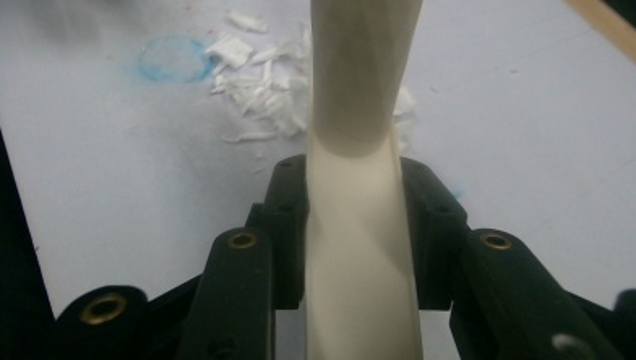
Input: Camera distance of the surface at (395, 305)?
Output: Roughly 3.0 in
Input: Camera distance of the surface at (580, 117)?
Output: Roughly 11.3 in
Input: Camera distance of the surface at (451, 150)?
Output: Roughly 9.7 in
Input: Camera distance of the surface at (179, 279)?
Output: Roughly 7.0 in
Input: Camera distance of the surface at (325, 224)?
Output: Roughly 3.4 in
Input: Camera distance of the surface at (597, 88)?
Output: Roughly 12.2 in
